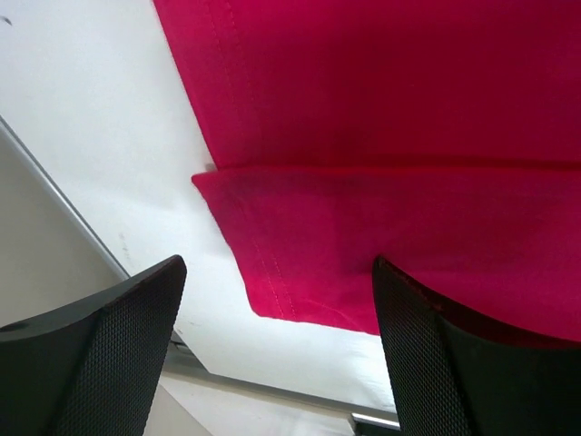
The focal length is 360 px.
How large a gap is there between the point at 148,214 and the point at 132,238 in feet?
0.108

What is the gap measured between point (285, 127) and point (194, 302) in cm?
15.3

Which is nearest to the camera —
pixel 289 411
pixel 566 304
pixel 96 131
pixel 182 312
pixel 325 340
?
pixel 566 304

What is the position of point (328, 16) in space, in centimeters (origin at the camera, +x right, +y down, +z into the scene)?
(1.0, -5.4, 9.3)

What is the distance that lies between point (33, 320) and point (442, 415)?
9.4cm

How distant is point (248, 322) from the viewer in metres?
0.224

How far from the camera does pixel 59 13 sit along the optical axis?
0.387ft

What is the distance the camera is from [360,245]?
0.471 feet

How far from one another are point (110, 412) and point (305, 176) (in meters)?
0.091

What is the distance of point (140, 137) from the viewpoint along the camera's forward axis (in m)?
0.145

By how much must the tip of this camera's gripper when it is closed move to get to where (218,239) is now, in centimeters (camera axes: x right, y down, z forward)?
(-2.9, -0.8, 2.6)

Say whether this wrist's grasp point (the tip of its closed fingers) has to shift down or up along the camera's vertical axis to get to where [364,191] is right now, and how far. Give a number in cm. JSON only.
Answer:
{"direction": "up", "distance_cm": 2.7}

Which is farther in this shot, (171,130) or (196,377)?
(196,377)

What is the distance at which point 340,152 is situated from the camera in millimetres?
119

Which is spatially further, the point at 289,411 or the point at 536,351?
the point at 289,411

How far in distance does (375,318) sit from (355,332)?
2.4cm

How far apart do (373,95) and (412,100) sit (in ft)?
0.036

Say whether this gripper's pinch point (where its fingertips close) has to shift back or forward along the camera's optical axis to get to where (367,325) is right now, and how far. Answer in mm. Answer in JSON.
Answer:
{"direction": "forward", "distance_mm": 29}

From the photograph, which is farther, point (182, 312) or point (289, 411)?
point (289, 411)

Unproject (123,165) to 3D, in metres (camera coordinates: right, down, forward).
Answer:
(-0.076, -0.025, 0.161)

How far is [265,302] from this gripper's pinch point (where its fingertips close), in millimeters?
55

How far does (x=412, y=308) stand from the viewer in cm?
9.6

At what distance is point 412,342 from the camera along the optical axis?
0.312 ft

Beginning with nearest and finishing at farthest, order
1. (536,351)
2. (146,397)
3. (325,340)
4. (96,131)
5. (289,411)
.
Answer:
(536,351) < (146,397) < (96,131) < (325,340) < (289,411)

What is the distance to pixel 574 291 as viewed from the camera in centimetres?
12.4

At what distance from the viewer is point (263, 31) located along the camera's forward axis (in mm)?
101

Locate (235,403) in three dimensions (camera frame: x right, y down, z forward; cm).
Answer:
(-5.0, 16.7, 32.4)
